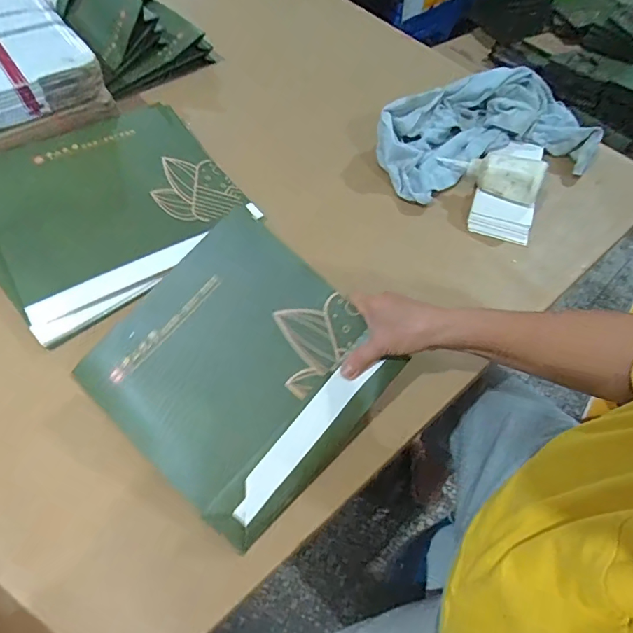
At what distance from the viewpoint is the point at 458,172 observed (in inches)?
29.02

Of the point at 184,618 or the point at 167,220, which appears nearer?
the point at 184,618

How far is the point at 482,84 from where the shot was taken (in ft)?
2.718

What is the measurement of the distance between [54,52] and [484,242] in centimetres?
70.8

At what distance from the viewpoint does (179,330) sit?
49.2 cm

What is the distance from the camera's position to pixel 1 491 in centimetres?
46.7

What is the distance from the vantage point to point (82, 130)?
28.64 inches

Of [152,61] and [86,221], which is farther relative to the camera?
[152,61]

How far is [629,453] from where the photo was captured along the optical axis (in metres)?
0.244

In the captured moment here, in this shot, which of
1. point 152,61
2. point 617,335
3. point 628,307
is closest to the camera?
point 617,335

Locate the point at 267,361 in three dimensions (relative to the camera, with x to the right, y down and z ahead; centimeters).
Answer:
(-5.4, 5.0, 49.9)

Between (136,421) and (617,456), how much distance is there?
16.69 inches

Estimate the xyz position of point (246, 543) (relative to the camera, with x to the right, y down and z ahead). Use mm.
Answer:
(-71, 228, 450)

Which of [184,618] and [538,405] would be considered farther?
[538,405]

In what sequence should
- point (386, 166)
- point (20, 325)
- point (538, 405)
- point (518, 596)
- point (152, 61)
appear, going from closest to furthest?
point (518, 596), point (20, 325), point (538, 405), point (386, 166), point (152, 61)

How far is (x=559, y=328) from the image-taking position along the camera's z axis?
1.349 feet

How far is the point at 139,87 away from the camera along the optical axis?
0.833 meters

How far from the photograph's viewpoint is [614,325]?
40.3cm

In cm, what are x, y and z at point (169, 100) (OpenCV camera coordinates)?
(-28.0, -41.2, 85.5)

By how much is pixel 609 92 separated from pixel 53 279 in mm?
2079

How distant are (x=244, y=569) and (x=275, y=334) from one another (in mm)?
238

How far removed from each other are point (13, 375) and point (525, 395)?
2.185 feet

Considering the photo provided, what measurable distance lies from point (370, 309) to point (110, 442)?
319 mm
